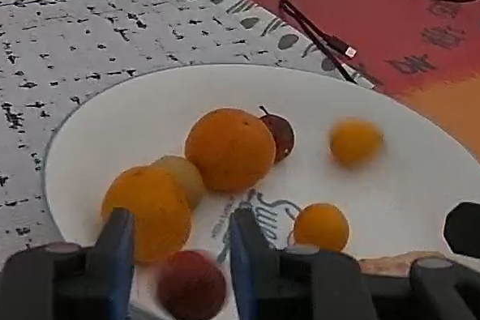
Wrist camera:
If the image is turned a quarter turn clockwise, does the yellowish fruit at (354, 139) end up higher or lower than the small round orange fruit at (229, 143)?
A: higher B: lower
B
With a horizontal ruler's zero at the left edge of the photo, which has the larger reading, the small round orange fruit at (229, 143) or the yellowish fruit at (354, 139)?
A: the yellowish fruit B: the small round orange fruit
A
